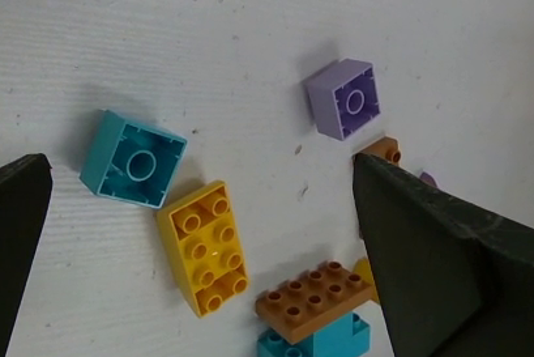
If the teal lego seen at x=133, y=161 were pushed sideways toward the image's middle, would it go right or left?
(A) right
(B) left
(A)
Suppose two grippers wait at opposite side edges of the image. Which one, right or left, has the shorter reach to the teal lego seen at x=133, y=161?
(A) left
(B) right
(A)
